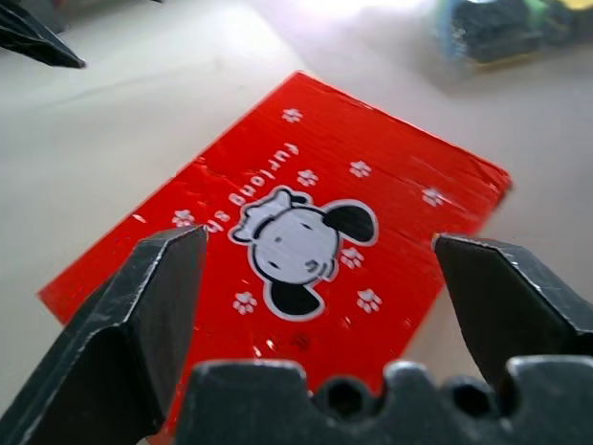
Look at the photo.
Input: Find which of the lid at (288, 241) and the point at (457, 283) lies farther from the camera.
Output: lid at (288, 241)
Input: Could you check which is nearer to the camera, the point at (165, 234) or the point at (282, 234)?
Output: point at (165, 234)
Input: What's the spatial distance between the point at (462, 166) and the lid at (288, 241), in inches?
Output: 4.1
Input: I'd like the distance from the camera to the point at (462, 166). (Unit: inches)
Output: 8.1
